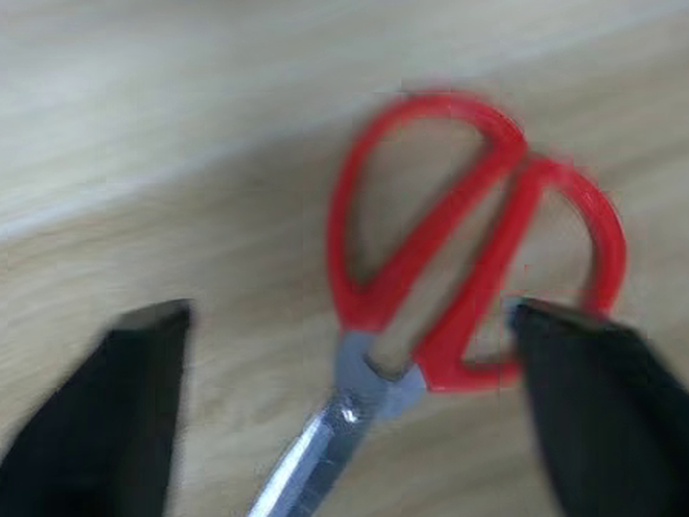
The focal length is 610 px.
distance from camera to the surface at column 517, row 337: 11 cm
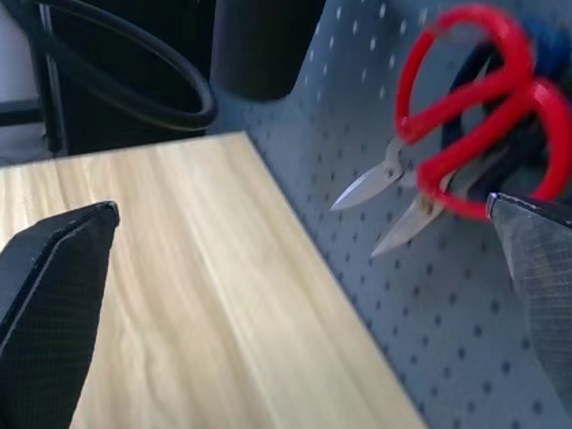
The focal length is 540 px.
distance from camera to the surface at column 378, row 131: 38 cm
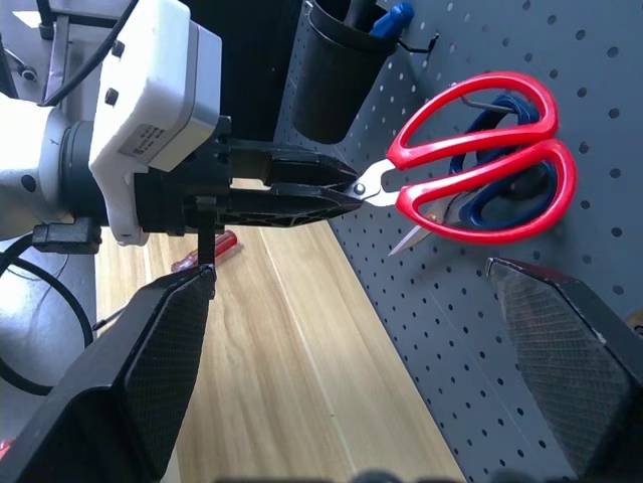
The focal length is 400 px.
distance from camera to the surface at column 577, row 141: 24 cm
